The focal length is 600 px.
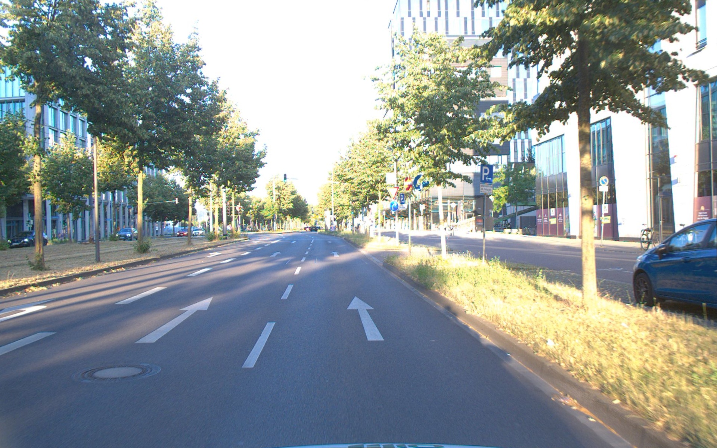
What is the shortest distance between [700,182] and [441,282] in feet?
63.7

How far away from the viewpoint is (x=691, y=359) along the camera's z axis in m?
5.60

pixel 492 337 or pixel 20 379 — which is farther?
pixel 492 337

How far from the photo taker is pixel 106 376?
6147 mm

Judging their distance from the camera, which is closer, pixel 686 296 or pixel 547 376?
pixel 547 376

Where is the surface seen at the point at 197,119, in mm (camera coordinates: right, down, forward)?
(-7466, -4300, 26981)

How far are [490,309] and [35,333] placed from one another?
6628 millimetres

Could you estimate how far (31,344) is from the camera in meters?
7.78

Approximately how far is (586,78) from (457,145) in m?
9.52

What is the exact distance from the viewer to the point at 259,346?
753 centimetres

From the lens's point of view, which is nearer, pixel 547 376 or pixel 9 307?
pixel 547 376

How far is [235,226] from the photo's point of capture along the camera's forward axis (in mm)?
57445

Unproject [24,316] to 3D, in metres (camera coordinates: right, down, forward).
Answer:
(-5.81, 1.57, 10.30)

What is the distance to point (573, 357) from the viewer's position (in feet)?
19.7

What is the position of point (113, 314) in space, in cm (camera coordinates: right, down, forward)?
(-426, 153, 1025)

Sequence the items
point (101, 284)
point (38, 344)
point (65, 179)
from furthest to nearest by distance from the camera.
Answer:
point (65, 179) > point (101, 284) > point (38, 344)

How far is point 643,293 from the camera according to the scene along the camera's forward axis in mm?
10204

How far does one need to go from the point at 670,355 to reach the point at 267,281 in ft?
38.2

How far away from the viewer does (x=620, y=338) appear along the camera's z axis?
6.70 meters

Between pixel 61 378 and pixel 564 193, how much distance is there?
4000 cm

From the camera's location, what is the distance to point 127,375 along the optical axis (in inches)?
242

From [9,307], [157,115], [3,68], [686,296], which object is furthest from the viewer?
[157,115]

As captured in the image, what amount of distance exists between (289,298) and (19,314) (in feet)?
15.9
